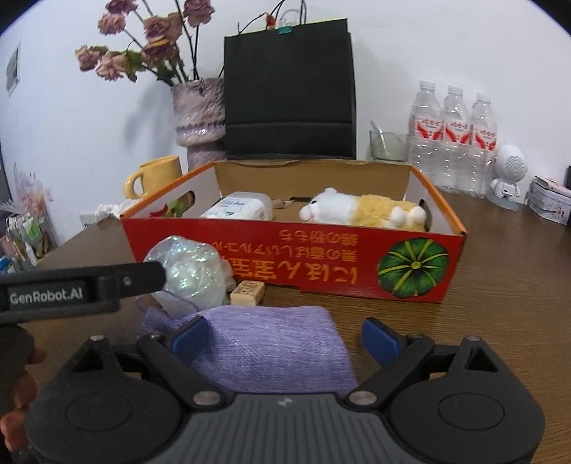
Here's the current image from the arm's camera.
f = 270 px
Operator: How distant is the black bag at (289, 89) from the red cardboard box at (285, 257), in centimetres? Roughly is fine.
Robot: It's about 36 cm.
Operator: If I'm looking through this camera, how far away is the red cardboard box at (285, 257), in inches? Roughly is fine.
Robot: 9 in from the camera.
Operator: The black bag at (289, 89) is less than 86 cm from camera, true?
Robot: yes
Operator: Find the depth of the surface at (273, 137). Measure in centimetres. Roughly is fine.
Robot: Estimated at 47 cm.
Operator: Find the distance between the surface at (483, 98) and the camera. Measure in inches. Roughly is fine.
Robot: I'd say 14 in.
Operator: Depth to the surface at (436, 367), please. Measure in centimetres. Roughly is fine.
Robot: That's 8 cm.
